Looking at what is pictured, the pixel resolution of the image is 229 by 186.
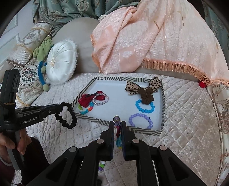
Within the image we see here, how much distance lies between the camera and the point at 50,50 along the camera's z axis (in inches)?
24.04

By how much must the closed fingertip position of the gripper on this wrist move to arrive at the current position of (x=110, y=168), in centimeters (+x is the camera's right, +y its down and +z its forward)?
(-1.2, 12.6, 4.2)

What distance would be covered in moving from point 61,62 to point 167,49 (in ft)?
2.174

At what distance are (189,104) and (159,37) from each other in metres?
0.330

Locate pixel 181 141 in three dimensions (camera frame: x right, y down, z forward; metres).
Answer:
(0.182, 0.111, 0.177)

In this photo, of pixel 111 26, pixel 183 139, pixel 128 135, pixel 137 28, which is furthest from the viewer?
pixel 111 26

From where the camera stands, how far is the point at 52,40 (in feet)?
1.952

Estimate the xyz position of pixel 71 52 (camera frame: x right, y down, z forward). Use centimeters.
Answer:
(-30.9, -34.5, 50.1)

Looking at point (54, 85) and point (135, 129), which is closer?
point (135, 129)

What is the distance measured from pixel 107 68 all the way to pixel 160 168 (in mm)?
539

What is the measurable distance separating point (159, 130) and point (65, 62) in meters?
0.645

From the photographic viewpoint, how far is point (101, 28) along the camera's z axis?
411 millimetres

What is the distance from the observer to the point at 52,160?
0.190 meters

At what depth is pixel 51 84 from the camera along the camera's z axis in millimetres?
614

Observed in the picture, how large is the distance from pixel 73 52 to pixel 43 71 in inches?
15.07

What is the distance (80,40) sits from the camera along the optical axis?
0.503 meters

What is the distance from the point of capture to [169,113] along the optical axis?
0.824 feet

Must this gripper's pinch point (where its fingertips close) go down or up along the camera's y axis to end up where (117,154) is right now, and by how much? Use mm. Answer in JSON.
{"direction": "down", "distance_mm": 97}

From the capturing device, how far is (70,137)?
253 mm

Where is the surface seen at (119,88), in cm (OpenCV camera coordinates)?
(1.6, -5.6, 38.8)

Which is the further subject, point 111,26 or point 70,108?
point 111,26

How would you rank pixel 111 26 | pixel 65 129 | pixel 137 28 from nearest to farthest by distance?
pixel 65 129
pixel 137 28
pixel 111 26

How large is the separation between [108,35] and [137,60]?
22.8 cm

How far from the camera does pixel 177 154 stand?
155 mm

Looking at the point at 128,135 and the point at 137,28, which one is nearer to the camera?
the point at 128,135

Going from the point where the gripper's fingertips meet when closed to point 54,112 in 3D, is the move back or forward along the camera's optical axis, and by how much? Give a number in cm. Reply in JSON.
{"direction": "forward", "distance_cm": 3.4}

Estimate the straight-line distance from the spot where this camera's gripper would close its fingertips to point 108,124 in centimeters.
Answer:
12.3
